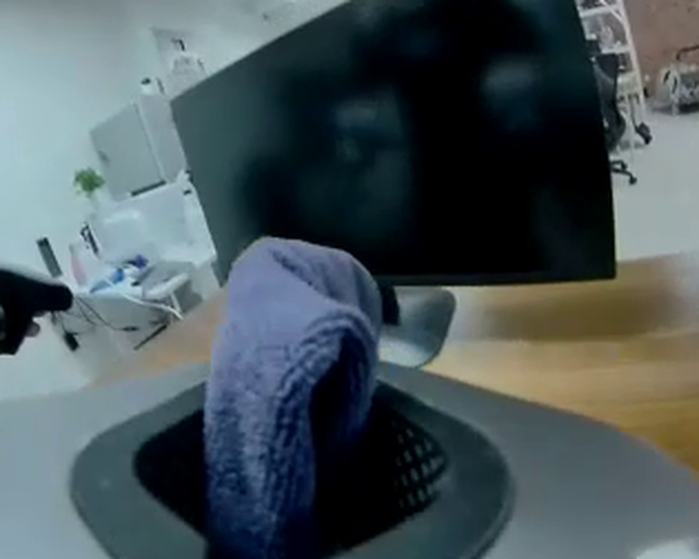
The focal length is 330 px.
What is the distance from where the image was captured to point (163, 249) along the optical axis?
1.079 meters

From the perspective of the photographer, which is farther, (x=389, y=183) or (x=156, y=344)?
(x=156, y=344)

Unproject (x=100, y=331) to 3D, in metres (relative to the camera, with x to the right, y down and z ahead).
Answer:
(-1.361, 0.364, 1.612)

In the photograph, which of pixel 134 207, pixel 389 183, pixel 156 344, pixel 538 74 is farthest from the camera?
pixel 134 207

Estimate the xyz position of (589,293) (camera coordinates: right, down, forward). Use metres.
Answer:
(0.345, 0.036, 0.449)

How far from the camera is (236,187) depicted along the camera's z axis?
1.659 feet

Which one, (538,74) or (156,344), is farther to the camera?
(156,344)

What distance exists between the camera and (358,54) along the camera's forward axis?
0.315 metres

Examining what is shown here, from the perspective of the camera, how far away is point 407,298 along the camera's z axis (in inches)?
23.08

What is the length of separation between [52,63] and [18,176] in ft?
2.486

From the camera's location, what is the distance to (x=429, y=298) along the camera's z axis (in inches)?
22.31

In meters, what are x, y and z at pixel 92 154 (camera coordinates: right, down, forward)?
(-1.590, -0.699, 1.590)

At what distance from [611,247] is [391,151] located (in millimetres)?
258

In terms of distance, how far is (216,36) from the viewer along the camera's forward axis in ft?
7.760

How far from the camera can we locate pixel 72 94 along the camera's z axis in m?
1.401

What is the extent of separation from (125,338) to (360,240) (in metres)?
1.796

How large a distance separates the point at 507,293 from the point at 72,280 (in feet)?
5.650

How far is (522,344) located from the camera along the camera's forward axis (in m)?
0.421

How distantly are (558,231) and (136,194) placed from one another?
53.51 inches

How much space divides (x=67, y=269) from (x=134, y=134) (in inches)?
34.31

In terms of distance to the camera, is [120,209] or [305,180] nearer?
[305,180]

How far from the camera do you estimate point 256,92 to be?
0.398 m

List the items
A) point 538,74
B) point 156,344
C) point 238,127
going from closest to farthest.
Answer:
1. point 538,74
2. point 238,127
3. point 156,344
